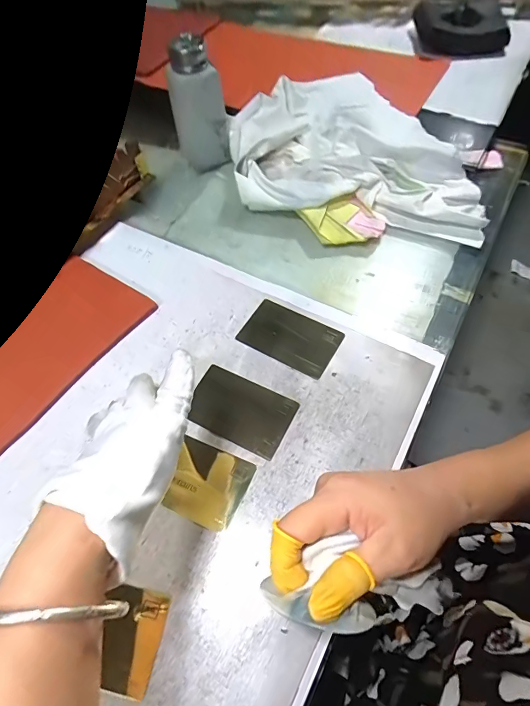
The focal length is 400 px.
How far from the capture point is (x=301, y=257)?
1.381 feet

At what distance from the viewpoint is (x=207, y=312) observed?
384 millimetres

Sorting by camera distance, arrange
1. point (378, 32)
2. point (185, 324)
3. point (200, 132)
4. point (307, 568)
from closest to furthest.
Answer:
point (307, 568), point (185, 324), point (200, 132), point (378, 32)

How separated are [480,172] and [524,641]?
47.5 cm

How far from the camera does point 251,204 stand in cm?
45.0

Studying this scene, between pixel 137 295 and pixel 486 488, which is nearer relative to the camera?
pixel 486 488

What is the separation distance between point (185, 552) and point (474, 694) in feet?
0.594

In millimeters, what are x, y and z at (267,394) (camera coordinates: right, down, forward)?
(2, 34, 332)

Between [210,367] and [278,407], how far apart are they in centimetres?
7.1

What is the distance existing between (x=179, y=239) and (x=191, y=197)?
0.233 ft

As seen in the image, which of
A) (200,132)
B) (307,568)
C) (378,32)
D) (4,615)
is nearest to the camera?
(4,615)

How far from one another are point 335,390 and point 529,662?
21.0 cm

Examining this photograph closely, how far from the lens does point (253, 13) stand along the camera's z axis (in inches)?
27.00

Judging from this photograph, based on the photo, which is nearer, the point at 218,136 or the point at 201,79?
the point at 201,79

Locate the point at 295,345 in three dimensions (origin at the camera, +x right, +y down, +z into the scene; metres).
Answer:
(0.027, -0.007, 0.358)

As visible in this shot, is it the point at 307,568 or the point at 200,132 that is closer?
the point at 307,568

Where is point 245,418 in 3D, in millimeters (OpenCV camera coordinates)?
(-16, 52, 322)

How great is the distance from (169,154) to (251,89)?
0.390 meters

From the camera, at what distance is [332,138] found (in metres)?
0.475

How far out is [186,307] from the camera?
389mm

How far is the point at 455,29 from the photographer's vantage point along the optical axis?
56.3cm

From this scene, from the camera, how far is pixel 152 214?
0.475m

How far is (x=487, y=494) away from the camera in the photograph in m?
0.238
